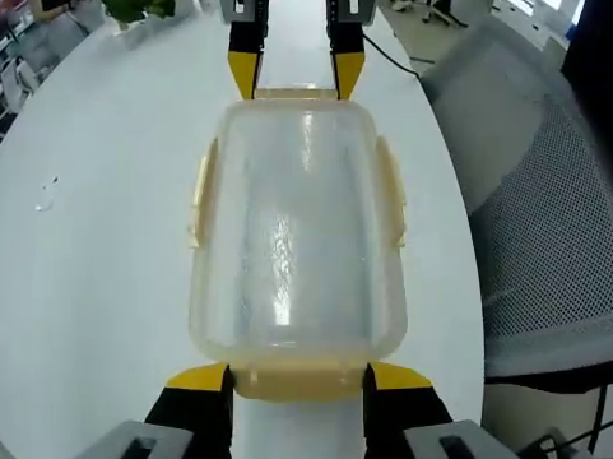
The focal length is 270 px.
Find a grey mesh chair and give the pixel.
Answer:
(555,223)

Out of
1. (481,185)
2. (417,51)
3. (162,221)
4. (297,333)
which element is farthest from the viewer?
(417,51)

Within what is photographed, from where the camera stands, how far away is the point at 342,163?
15.1cm

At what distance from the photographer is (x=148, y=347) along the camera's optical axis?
206mm

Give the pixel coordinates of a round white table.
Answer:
(77, 249)

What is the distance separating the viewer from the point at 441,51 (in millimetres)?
1850

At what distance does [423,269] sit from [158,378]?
270mm

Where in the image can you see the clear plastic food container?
(297,236)

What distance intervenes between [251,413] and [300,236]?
164mm

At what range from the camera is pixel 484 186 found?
0.279 m

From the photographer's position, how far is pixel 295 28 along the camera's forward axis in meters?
0.442

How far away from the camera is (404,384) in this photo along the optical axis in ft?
0.272

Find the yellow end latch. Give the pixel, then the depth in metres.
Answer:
(298,384), 0.101 metres

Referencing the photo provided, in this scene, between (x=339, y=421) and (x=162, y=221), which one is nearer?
(x=339, y=421)

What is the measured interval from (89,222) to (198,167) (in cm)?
16.6

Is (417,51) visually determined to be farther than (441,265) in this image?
Yes

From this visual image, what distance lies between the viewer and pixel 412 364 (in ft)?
0.656

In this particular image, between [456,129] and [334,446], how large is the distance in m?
0.414

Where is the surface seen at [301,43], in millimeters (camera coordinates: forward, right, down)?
(409, -11, -338)

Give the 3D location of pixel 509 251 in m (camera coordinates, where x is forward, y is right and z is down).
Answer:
(0.231, 0.219, 0.022)

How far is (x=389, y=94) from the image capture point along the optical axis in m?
0.343
